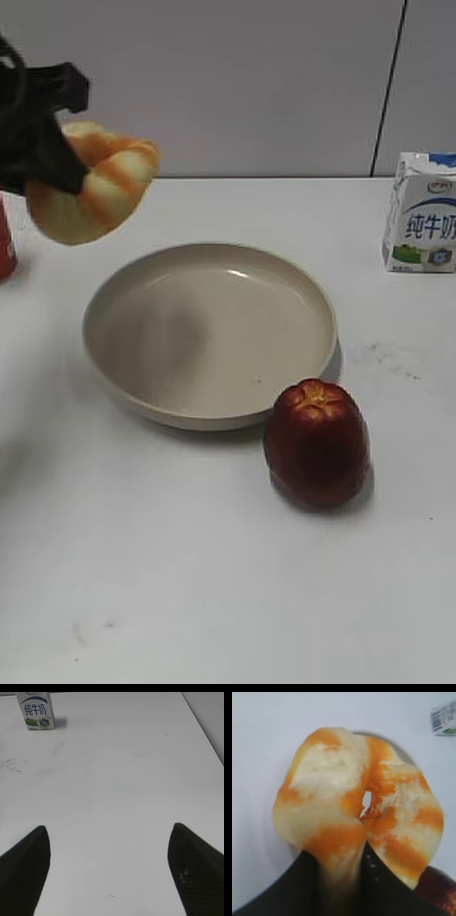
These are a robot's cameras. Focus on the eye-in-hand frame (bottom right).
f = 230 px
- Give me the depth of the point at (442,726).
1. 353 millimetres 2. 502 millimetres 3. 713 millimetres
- 1
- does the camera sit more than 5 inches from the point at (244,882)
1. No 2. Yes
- 2
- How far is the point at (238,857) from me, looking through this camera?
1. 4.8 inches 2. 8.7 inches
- 2
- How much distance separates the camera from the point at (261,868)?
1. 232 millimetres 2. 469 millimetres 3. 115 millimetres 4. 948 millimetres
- 1
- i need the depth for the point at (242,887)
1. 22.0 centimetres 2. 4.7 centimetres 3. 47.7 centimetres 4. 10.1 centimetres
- 1
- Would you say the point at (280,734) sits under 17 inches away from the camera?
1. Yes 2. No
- 1
